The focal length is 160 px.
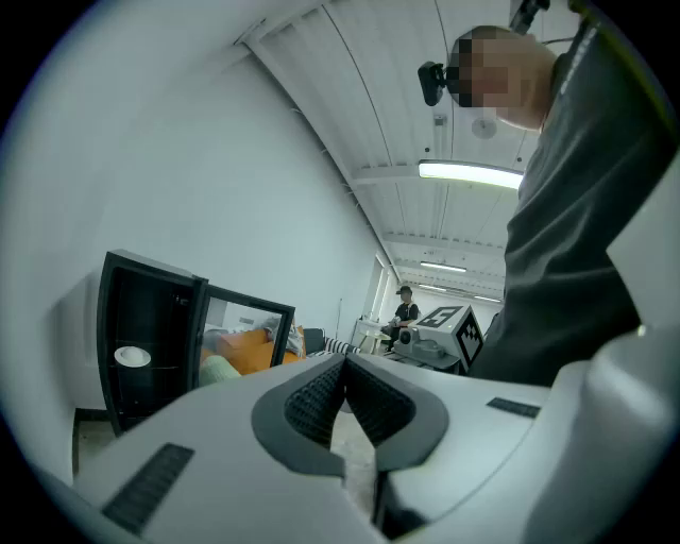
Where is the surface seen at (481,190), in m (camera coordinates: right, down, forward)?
(1.794, -1.047, 1.526)

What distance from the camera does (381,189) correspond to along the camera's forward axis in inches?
87.95

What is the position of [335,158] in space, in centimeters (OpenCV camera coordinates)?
(-7.4, -135.5, 167.4)

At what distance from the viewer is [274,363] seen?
23.77 inches

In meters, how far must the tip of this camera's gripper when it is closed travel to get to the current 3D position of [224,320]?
0.624

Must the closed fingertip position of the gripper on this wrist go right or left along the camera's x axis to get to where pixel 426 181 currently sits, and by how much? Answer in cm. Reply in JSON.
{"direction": "right", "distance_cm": 105.5}

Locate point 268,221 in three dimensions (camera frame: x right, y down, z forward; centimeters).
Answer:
(-60.7, -42.4, 123.2)

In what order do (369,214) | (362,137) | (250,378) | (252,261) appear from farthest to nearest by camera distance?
1. (369,214)
2. (362,137)
3. (252,261)
4. (250,378)

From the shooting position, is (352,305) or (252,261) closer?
(252,261)

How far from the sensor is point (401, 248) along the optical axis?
148.88 inches

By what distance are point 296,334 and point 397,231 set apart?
9.646 feet

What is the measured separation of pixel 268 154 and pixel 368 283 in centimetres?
276.9

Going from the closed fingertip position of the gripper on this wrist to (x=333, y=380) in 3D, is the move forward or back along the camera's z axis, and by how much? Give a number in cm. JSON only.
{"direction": "back", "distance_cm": 2.2}

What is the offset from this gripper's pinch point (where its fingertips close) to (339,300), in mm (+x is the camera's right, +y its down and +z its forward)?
(-38, 374, 2325)

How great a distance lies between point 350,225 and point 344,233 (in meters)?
0.199

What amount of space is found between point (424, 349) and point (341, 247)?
217.6 cm

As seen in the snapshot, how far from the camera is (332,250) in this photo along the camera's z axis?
2.095 metres

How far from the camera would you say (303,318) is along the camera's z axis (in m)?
1.772

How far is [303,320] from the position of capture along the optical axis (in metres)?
1.778

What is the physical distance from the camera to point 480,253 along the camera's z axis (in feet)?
8.432

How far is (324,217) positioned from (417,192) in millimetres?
1405

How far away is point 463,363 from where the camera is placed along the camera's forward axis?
0.463 ft

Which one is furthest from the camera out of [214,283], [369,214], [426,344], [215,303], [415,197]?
[369,214]

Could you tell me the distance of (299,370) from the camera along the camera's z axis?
8.1cm

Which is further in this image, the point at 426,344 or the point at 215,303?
the point at 215,303

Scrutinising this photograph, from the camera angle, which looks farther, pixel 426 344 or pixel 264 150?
pixel 264 150

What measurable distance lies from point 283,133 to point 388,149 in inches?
45.46
